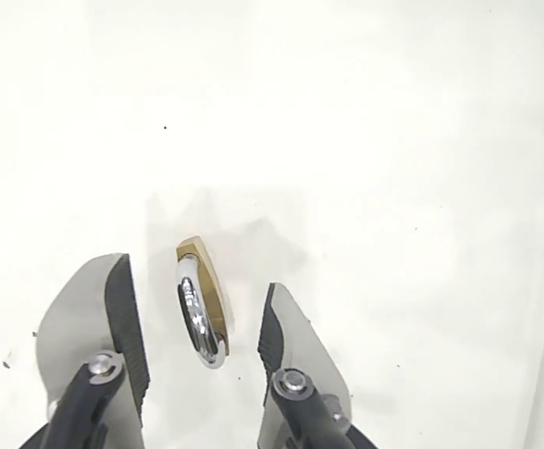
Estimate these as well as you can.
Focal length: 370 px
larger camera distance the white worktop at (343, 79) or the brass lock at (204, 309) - The white worktop.
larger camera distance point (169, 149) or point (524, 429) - Point (524, 429).
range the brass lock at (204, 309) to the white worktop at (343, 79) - 113mm.
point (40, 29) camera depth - 150mm.
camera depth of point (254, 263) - 166mm.
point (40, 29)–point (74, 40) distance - 15mm.
